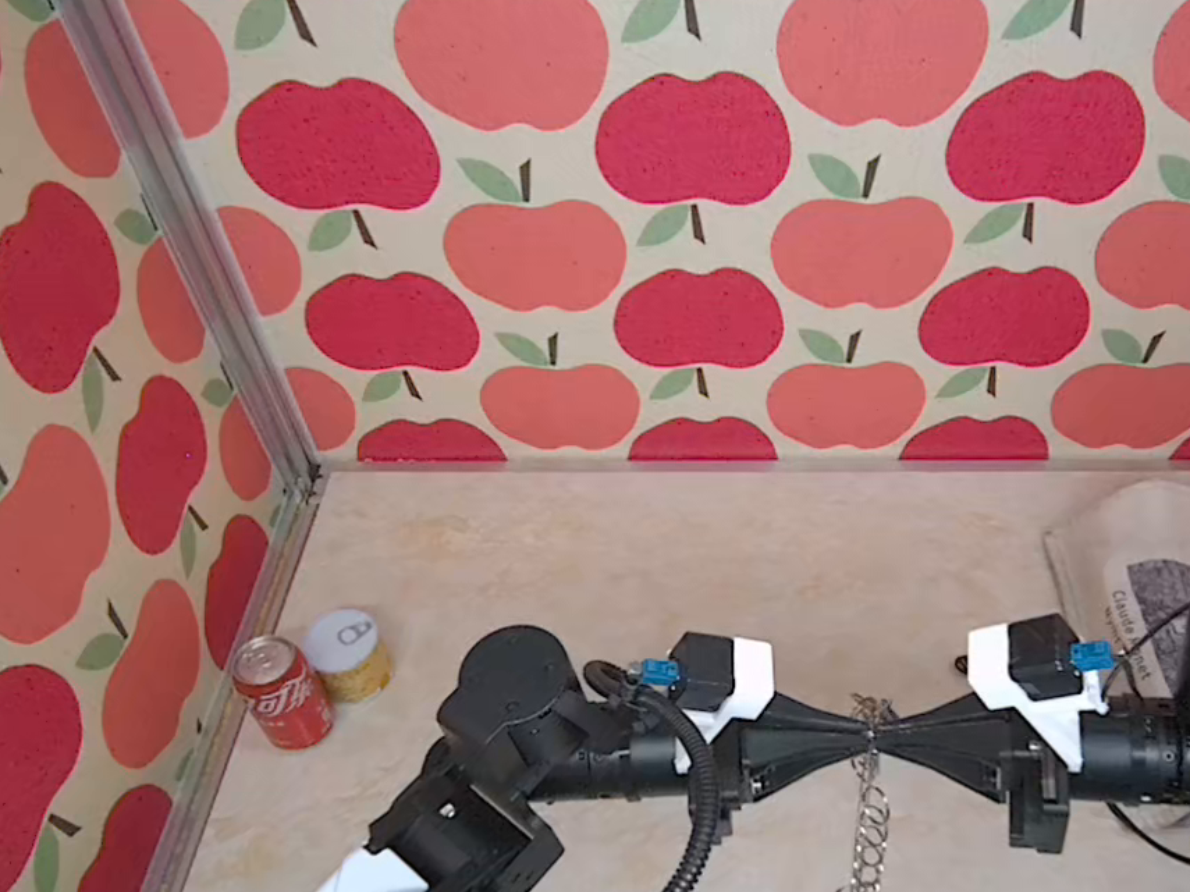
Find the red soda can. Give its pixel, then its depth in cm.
(290, 700), 93.1 cm
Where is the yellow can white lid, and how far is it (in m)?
(345, 646), 1.012 m
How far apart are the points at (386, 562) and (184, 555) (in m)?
0.204
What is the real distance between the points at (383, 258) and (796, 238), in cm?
43.4
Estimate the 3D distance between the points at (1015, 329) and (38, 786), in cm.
103.4
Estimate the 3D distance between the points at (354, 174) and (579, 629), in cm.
51.0
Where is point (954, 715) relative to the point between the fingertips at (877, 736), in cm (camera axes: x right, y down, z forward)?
3.7, -1.6, -2.7
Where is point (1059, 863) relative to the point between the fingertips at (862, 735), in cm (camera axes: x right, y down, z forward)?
22.1, 17.2, 33.2
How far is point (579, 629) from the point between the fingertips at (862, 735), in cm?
56.2
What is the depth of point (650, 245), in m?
1.065
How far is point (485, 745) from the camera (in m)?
0.494
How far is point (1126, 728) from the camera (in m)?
0.523
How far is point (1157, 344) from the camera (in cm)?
115.1
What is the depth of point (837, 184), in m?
1.021
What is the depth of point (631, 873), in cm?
91.2
